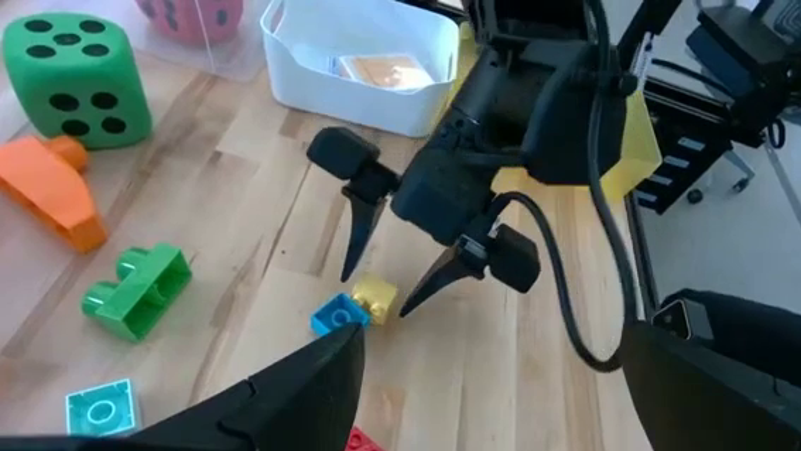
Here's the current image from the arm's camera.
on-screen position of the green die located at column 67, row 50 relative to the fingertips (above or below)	Above.
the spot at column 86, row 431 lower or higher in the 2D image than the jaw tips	Lower.
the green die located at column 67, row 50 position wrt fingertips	Left: 30.8 centimetres / up: 8.7 centimetres / forward: 28.1 centimetres.
